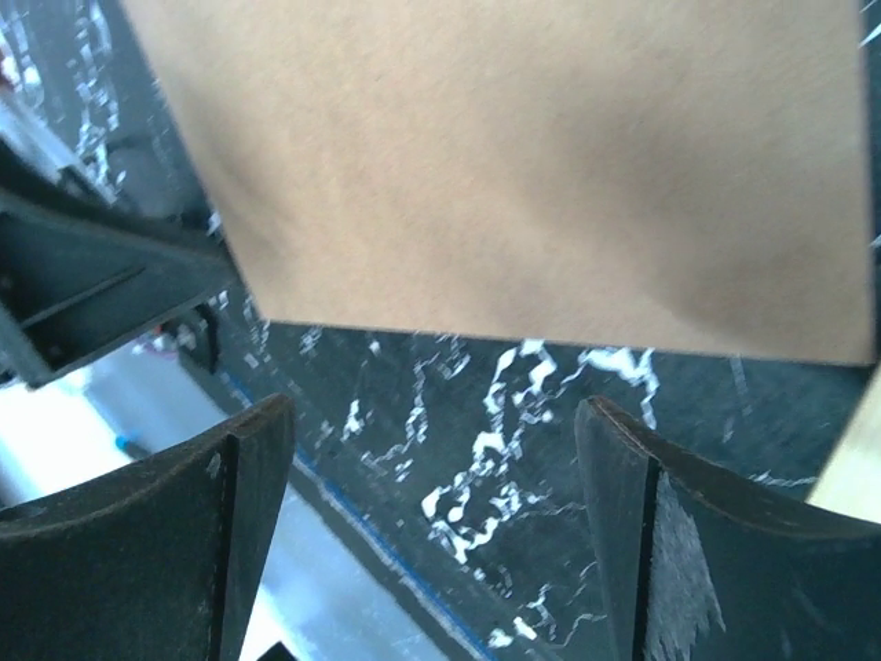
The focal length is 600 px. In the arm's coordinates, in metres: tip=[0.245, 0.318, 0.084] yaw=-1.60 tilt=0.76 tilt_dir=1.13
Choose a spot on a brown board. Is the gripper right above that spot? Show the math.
Brown board: at (566, 171)
Going straight down, the gripper lands at: (577, 299)
Error right in the picture ≈ -0.007 m
Error up in the picture ≈ 0.041 m
Picture right, in the arm's axes = (cos(yaw), sin(yaw)) = (cos(-1.60), sin(-1.60)) = (-0.029, -1.000)
Picture up, in the arm's axes = (-sin(yaw), cos(yaw)) = (1.000, -0.029)
Move = error right × picture right + error up × picture up = -0.007 × (-0.029, -1.000) + 0.041 × (1.000, -0.029) = (0.041, 0.006) m
Target = tip + move = (0.245, 0.318) + (0.041, 0.006) = (0.286, 0.324) m
Length of the move = √(0.041² + 0.006²) = 0.041 m
Lined up (within 0.02 m)? 0.041 ≥ 0.02, so no
